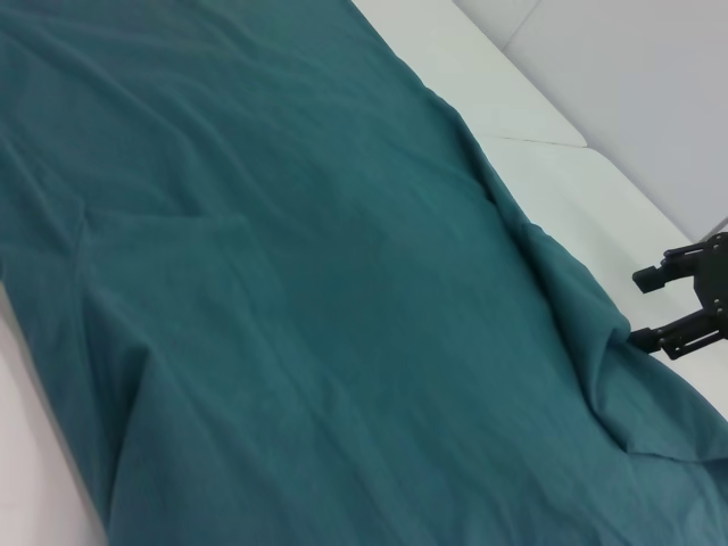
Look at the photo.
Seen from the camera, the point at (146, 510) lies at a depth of 9.2 in.
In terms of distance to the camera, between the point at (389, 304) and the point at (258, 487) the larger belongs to the point at (389, 304).
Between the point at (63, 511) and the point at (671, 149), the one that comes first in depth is the point at (63, 511).
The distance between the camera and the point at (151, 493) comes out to 9.4 in.
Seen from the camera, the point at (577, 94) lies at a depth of 36.1 in.
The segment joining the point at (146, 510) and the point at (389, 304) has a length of 7.9 in.
